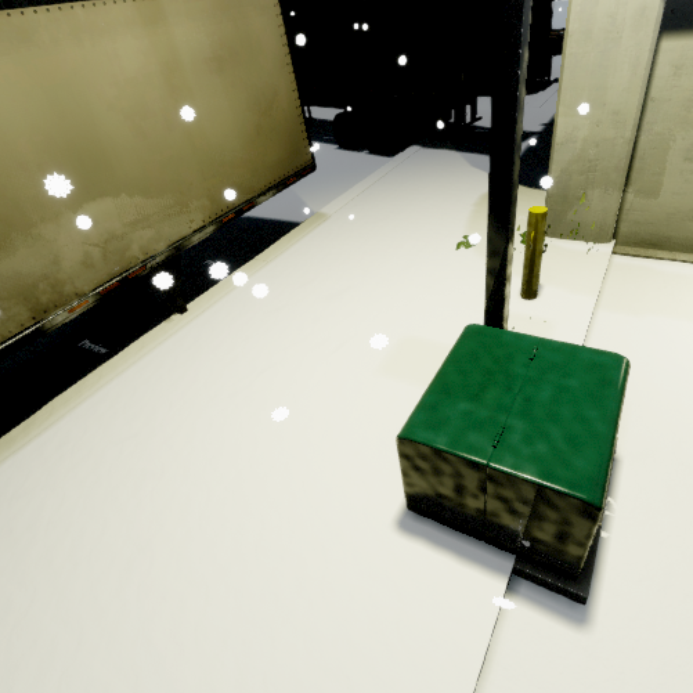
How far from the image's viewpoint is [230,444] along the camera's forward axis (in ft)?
14.8

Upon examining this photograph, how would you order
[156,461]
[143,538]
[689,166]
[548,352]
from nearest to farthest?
1. [548,352]
2. [143,538]
3. [156,461]
4. [689,166]

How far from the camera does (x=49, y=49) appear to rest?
4494 millimetres

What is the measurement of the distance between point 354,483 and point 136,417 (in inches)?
107

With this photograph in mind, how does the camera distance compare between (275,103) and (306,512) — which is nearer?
(306,512)

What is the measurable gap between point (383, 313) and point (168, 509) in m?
3.32

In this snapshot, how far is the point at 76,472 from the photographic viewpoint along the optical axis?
181 inches

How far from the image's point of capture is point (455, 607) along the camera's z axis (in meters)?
2.96

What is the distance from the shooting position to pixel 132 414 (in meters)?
5.15

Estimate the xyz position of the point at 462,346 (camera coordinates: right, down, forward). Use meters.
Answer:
(0.97, 0.00, 3.57)

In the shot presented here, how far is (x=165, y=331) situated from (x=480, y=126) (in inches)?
403

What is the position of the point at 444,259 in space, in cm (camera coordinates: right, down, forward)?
(153, -132, 667)

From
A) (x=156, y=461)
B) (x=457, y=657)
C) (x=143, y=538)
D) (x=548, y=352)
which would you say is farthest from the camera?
(x=156, y=461)

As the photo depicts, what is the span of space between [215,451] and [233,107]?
15.5 feet

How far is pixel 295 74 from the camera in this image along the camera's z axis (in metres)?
7.13

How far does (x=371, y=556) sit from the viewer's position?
3353 millimetres

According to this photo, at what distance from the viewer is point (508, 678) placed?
272 centimetres

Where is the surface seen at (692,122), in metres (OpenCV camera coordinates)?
(4.22, -2.73, 5.07)

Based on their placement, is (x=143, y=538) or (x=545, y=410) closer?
(x=545, y=410)

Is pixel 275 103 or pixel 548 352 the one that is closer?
pixel 548 352

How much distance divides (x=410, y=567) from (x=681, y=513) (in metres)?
2.20

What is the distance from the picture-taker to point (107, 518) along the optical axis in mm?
4099

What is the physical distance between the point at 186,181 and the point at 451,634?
5.81 meters
